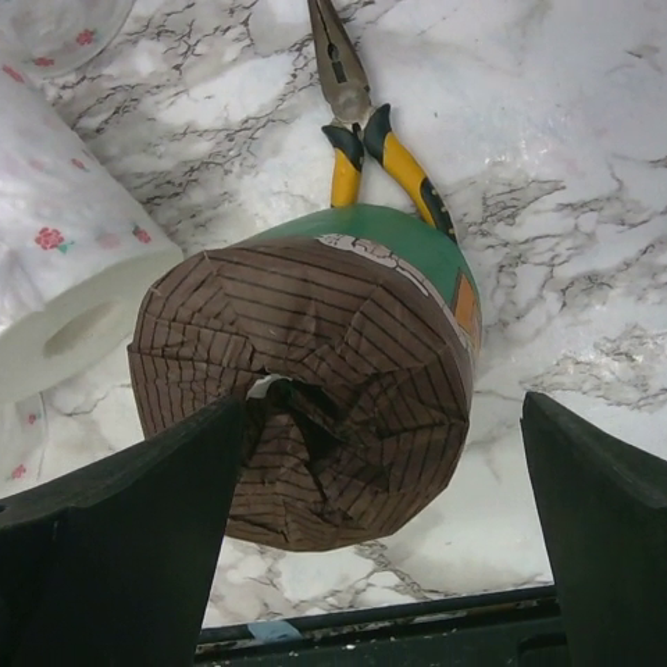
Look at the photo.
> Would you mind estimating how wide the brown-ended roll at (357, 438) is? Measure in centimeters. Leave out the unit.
11.1
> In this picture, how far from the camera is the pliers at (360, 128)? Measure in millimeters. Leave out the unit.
257
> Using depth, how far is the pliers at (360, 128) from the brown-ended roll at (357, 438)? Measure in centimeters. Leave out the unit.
15.7
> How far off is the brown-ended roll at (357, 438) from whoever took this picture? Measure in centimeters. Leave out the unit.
16.9
